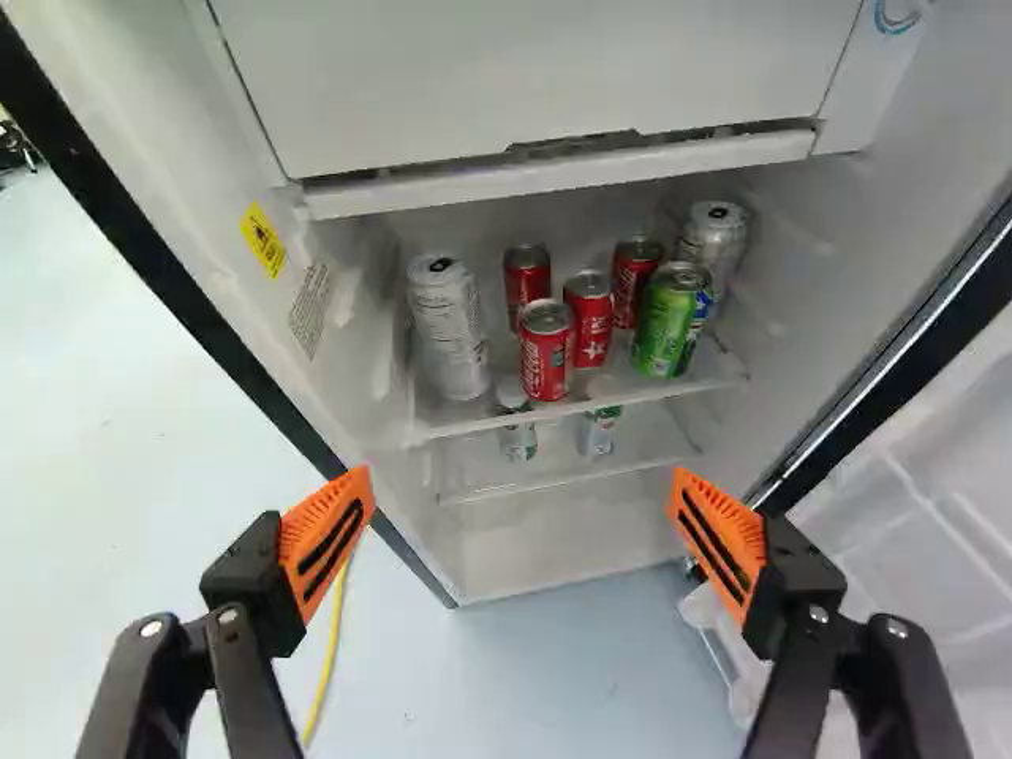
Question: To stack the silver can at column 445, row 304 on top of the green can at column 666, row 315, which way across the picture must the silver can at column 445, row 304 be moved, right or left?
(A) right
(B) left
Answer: (A)

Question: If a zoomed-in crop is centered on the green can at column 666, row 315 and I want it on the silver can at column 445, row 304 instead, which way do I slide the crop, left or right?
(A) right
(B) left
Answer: (B)

